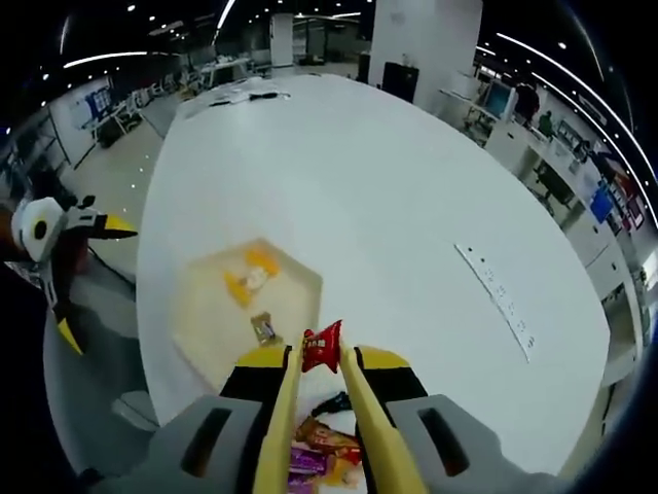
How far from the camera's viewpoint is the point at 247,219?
0.374 metres

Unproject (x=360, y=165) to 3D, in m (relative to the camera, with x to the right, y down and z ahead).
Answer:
(0.084, -0.206, 0.487)

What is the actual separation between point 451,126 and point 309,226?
9.725ft

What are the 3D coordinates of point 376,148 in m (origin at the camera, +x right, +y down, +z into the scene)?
(0.143, -0.285, 0.544)

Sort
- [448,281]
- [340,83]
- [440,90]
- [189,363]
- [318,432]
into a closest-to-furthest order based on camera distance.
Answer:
[318,432] → [189,363] → [448,281] → [340,83] → [440,90]

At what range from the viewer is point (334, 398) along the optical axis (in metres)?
0.216

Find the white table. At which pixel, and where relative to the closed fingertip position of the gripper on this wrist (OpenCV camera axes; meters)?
[411, 206], offset (0.165, -0.148, 0.286)

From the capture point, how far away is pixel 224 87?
101.6cm

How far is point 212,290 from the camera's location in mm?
286

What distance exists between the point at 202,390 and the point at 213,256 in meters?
0.194

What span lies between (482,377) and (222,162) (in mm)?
711

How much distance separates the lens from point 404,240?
1.186 feet

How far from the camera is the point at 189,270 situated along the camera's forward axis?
0.309 metres

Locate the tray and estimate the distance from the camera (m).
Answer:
[206,309], 0.270 m

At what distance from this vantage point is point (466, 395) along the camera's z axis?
210 mm

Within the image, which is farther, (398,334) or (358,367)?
(398,334)

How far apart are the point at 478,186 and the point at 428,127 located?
0.390 meters

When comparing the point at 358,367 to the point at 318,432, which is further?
the point at 318,432

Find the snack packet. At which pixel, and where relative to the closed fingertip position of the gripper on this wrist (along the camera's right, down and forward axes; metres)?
[322,347], offset (-0.013, 0.000, -0.010)

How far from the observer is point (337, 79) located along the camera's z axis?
45.47 inches
